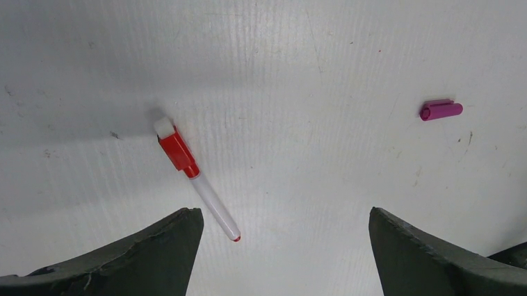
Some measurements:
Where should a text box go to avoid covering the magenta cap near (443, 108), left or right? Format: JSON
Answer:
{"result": "left"}
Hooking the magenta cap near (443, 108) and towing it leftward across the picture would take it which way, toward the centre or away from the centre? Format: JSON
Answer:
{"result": "toward the centre"}
